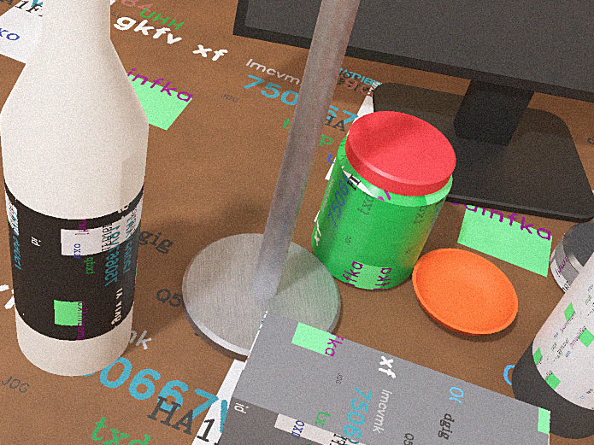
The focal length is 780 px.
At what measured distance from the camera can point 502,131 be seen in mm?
778

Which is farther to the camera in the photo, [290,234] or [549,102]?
[549,102]

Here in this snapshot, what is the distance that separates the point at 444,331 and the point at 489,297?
5.6cm

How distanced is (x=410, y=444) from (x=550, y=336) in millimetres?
146

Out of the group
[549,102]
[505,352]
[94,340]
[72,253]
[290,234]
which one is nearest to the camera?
[72,253]

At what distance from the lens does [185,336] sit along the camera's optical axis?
561 mm

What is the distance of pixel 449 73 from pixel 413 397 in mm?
350

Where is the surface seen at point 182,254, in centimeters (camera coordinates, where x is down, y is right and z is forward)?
(2.5, -9.0, 61.5)

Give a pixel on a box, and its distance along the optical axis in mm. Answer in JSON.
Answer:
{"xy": [373, 417], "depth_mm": 466}

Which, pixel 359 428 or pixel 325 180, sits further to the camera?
pixel 325 180

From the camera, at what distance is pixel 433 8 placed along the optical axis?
67.2cm

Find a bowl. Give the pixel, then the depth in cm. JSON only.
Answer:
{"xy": [464, 292], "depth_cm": 64.2}

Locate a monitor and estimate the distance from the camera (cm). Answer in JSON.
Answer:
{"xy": [503, 60], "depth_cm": 70.8}

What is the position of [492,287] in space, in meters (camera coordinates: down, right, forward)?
(0.054, 0.163, 0.645)

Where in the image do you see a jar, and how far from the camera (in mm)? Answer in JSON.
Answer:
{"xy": [382, 199], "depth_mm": 555}

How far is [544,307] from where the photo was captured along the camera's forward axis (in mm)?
654

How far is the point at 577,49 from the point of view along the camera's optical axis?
699 millimetres

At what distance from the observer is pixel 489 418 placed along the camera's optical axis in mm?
481

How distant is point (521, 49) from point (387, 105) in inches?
6.01

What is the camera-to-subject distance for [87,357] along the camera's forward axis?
0.51 metres

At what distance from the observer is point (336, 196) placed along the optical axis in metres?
0.58
